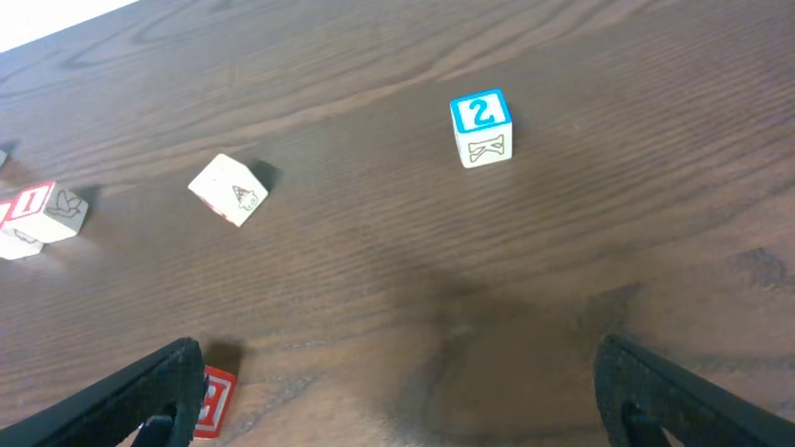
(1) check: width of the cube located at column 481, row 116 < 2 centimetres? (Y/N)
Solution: N
